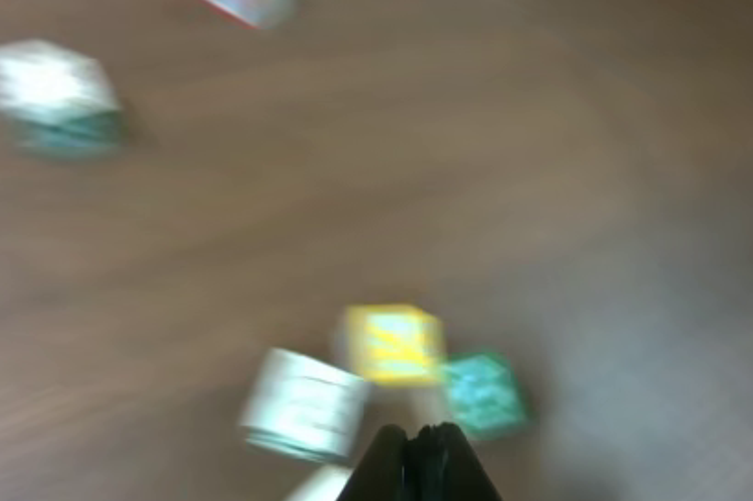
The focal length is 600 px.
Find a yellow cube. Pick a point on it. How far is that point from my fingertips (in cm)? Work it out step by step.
Where the fingertips would meet: pixel (417, 454), depth ~ 9.5 cm
Yellow cube: pixel (392, 331), depth ~ 24.0 cm
Ahead = object depth - fingertip depth = 24.0 - 9.5 = 14.5 cm
Right of the fingertips ~ -1.2 cm
Down from the fingertips ~ 0.1 cm
Distance = sqrt(ahead**2 + right**2 + down**2) = sqrt(14.5**2 + (-1.2)**2 + 0.1**2) = 14.5 cm
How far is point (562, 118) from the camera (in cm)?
37.7
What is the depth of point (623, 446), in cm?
28.5
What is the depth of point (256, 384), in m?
0.24
